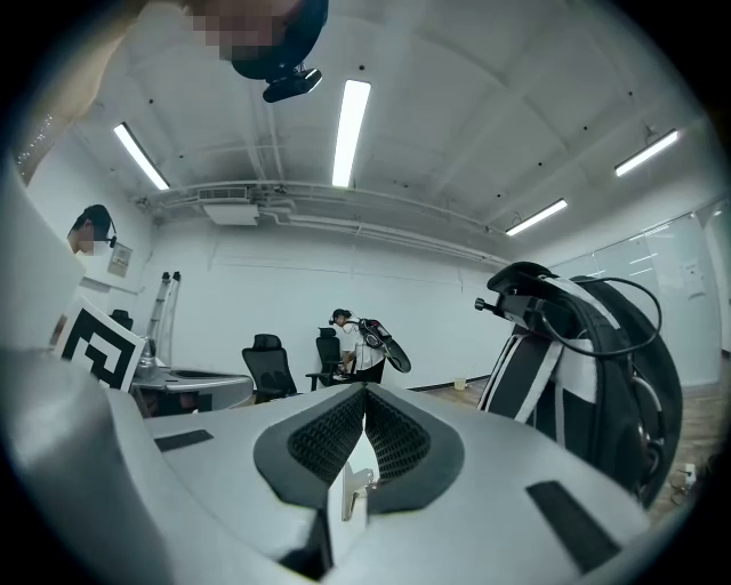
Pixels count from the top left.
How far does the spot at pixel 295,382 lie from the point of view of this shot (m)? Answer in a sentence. The spot at pixel 295,382 has a depth from the camera of 2.36 metres.
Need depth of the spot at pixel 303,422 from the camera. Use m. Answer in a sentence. The range from the camera to the spot at pixel 303,422 is 0.07 metres.
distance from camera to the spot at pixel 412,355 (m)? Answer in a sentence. Along the camera's viewing axis, the spot at pixel 412,355 is 2.90 metres out.
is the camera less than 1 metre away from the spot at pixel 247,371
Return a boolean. false
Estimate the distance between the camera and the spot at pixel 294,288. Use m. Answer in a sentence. The depth at the spot at pixel 294,288 is 2.61 metres.
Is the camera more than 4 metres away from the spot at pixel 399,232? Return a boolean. false
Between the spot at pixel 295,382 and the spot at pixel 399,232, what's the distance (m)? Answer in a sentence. The spot at pixel 399,232 lies at a distance from the spot at pixel 295,382 of about 2.88 metres.
